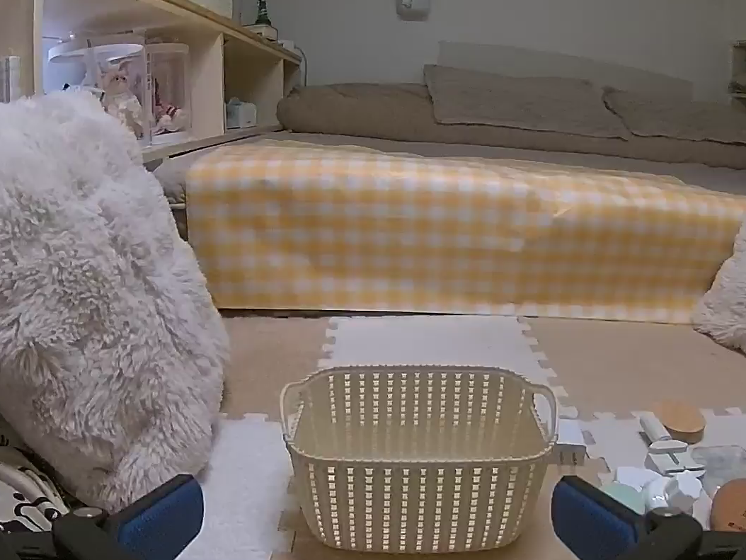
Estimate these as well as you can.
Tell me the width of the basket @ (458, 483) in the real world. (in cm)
17.0

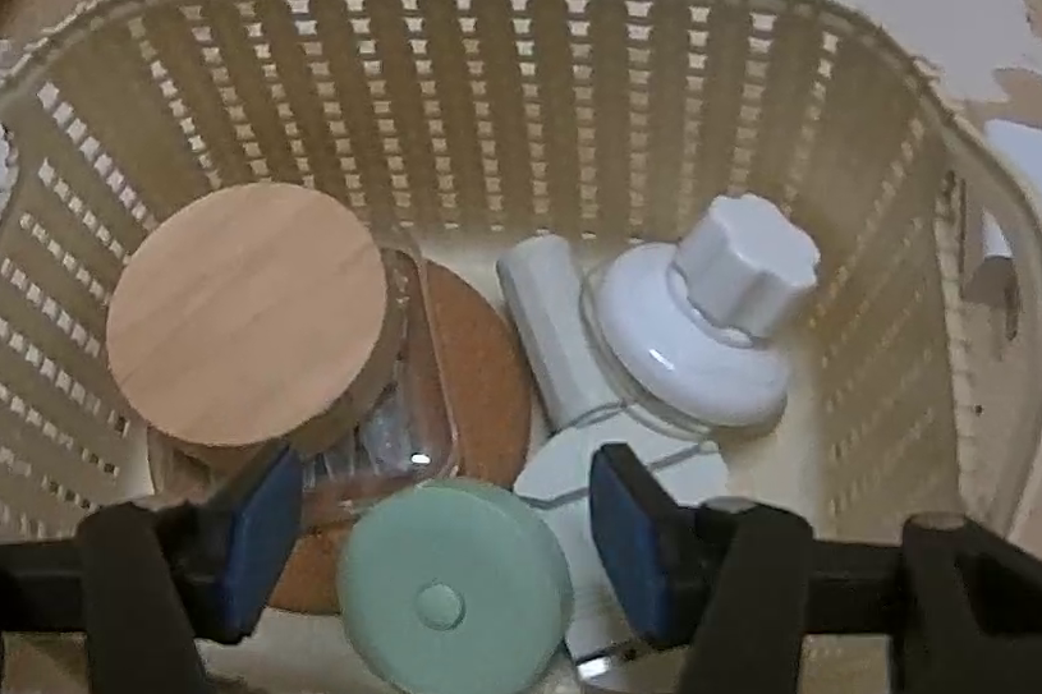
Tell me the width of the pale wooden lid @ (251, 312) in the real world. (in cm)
6.7

